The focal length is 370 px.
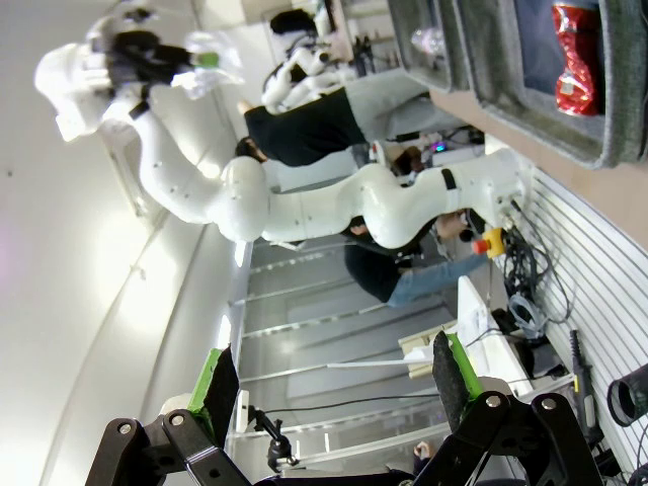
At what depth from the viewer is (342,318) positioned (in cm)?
404.1

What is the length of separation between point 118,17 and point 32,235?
65.65 inches

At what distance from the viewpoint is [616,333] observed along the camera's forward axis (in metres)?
0.514

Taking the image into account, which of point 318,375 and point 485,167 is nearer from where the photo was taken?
point 485,167

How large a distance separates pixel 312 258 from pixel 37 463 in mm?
3963

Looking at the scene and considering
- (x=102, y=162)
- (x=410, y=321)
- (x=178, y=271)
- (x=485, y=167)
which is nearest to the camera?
(x=485, y=167)

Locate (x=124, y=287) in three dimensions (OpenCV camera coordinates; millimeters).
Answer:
(-1340, 228, 2269)

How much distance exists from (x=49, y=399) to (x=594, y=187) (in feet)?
7.022

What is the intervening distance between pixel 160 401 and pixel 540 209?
252.5cm

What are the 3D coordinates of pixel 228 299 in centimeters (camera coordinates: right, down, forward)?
(-102.1, 50.3, 397.2)

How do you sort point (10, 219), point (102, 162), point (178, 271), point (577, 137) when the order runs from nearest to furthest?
point (577, 137)
point (10, 219)
point (102, 162)
point (178, 271)

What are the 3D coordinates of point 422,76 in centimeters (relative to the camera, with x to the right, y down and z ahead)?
(21.1, -36.8, 68.9)

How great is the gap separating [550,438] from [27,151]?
7.784 feet

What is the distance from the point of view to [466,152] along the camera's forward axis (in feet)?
8.416

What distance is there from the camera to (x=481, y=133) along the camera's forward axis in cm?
261.7

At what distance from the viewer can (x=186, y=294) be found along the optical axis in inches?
122.89

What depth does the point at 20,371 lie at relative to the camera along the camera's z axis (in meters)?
1.262

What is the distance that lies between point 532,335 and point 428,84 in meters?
0.693

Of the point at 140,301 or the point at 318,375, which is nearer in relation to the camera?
the point at 140,301

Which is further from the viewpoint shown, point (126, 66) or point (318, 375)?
point (318, 375)

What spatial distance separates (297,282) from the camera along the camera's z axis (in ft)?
14.778

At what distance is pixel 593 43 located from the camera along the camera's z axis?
254 millimetres

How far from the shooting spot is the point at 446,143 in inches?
102.72
